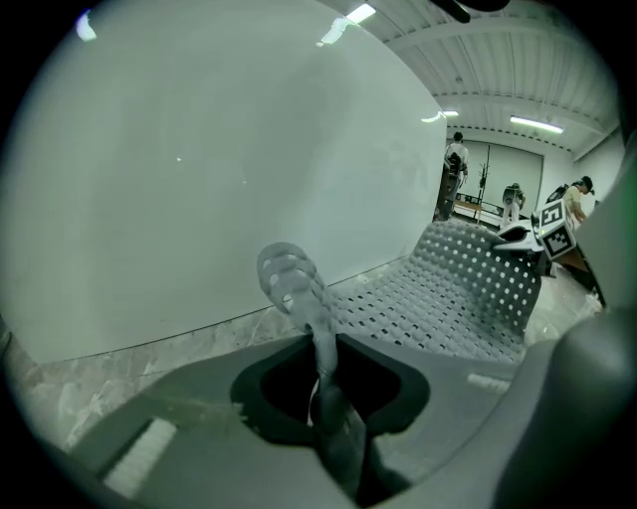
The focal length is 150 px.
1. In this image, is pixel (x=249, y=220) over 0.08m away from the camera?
yes
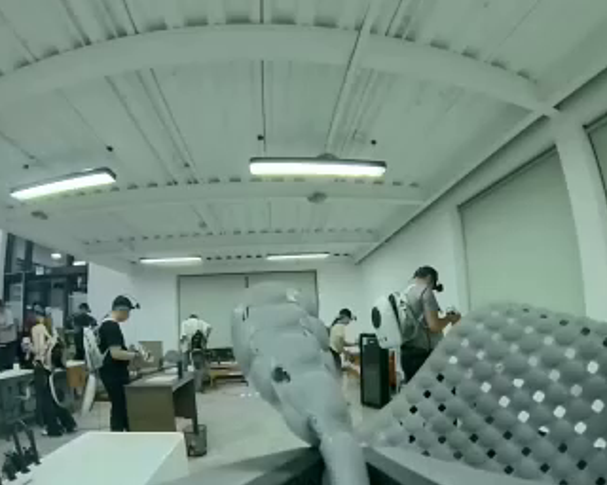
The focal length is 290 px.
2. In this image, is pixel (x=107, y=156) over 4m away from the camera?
no
